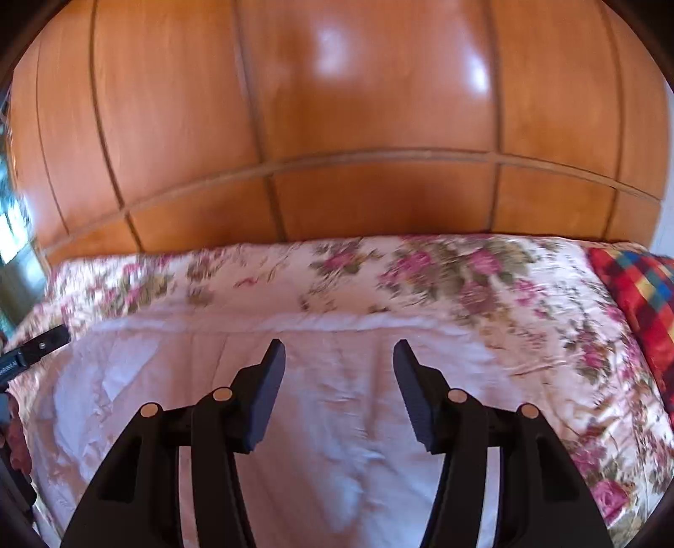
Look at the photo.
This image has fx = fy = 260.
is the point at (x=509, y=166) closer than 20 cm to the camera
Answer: no
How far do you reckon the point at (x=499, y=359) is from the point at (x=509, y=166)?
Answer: About 33.6 cm apart.
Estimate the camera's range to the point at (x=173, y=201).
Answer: 43.0 cm from the camera.
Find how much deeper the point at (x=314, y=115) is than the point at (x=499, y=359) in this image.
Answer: Around 11.2 cm, I think.
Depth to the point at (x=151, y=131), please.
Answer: Maybe 33.5 cm.
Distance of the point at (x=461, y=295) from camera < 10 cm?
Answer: no
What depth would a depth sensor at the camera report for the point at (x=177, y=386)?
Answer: The camera is 21.2 cm from the point at (x=177, y=386).
